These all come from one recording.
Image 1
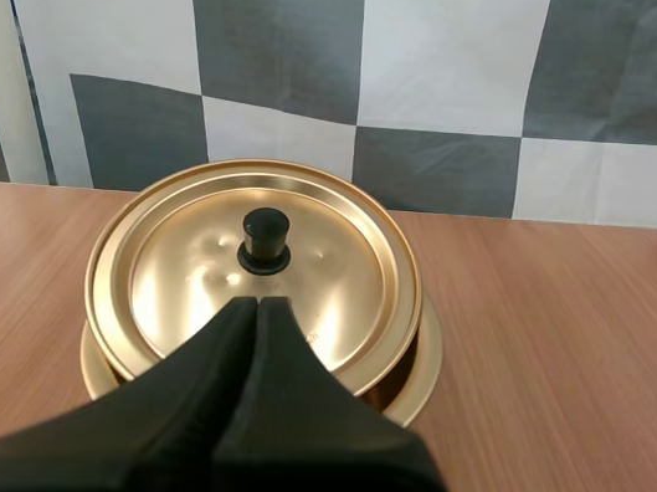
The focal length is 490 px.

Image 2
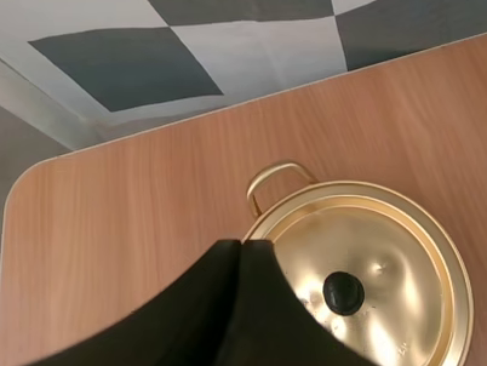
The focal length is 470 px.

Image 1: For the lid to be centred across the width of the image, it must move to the right.
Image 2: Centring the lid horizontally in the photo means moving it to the left.
